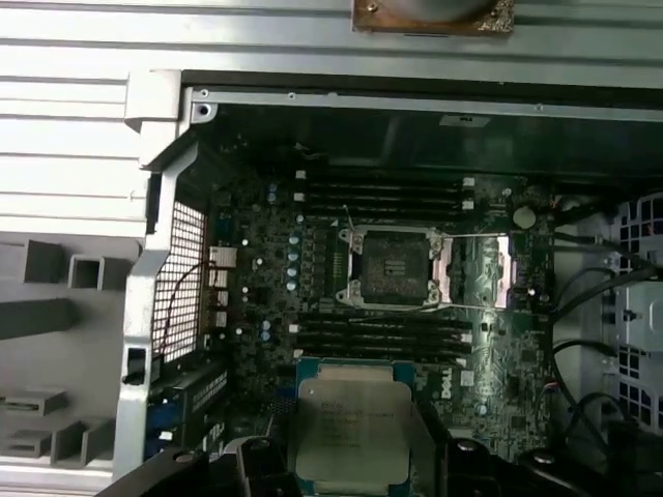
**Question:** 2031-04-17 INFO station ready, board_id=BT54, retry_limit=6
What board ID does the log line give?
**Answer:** The board ID in the log line is BT54.

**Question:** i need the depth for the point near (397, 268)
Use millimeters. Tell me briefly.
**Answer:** The point near (397, 268) sits about 368 mm away.

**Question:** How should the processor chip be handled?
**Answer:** Hold it gently by its edges and avoid touching the contacts on its underside.

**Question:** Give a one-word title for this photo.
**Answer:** Motherboard

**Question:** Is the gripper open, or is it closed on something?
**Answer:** The gripper is closed on a processor chip, holding it between its fingers.

